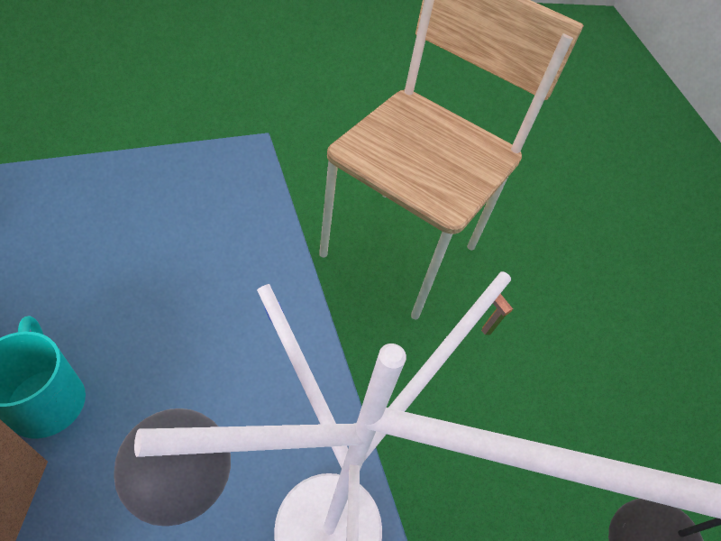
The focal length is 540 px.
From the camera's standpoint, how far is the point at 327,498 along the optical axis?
0.544 meters

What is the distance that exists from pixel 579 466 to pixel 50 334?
0.598m

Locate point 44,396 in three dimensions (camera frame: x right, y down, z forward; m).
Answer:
(-0.297, 0.118, 0.508)

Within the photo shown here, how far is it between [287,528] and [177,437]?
1.070 feet

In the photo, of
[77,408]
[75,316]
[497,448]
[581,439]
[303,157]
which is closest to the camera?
[497,448]

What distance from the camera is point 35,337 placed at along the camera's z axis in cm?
53.7

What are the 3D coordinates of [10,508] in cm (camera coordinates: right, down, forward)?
(-31.5, 21.4, 48.6)

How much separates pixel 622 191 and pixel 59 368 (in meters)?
2.236

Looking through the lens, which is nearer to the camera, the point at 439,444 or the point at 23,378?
the point at 439,444

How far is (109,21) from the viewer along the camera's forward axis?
8.197 feet

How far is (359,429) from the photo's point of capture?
0.973 ft

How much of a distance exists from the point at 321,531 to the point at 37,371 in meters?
0.351

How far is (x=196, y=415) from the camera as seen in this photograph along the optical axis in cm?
27.8

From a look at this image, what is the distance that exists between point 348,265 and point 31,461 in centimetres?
136.7

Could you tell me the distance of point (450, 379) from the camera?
163.4 centimetres

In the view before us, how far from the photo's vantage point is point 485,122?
94.35 inches

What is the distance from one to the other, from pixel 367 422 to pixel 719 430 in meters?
1.789

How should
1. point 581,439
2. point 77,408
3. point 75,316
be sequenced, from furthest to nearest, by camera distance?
point 581,439, point 75,316, point 77,408

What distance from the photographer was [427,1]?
4.742 feet

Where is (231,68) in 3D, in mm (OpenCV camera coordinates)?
(-575, -900, 2403)

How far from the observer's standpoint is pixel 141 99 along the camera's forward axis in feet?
7.240

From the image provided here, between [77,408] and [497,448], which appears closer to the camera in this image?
[497,448]
